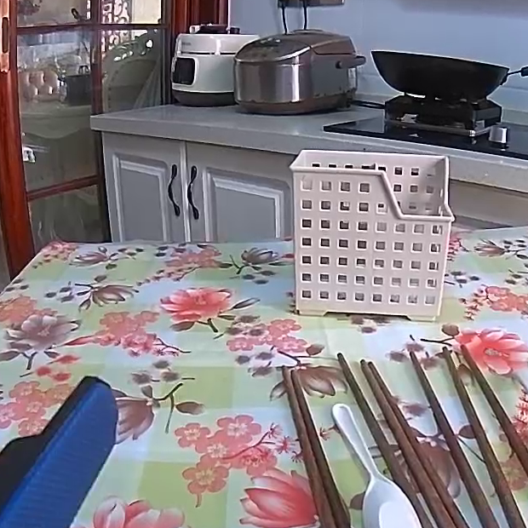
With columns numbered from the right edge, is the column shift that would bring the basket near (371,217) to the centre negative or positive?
positive
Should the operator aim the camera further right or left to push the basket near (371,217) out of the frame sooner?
left
